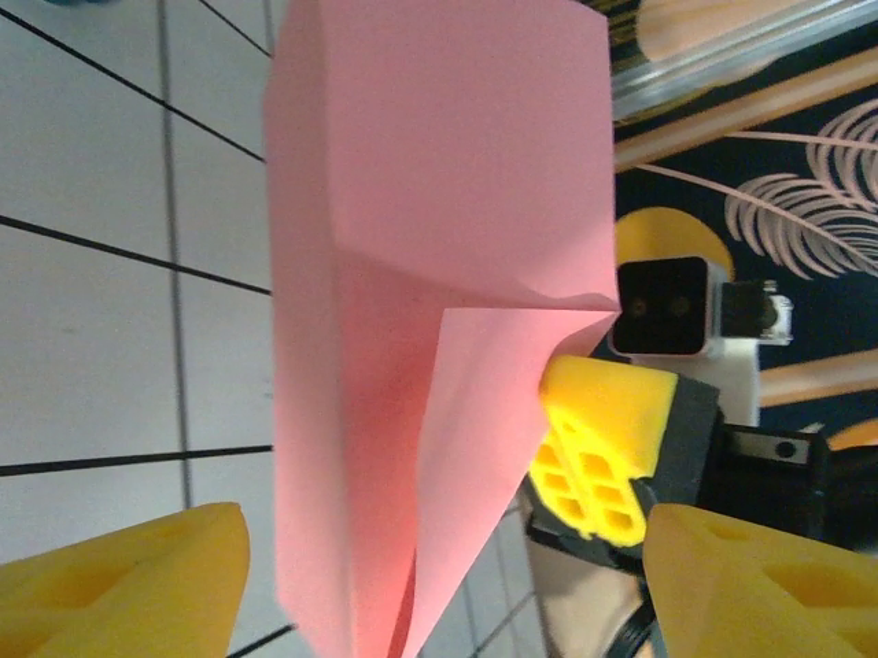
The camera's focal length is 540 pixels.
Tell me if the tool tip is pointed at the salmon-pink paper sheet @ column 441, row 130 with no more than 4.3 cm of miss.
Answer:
No.
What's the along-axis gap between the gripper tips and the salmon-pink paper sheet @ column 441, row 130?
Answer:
0.078 m.
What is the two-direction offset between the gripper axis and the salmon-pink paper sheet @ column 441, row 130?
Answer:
Left by 0.001 m, up by 0.057 m.
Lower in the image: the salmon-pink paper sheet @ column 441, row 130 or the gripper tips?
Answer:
The gripper tips.
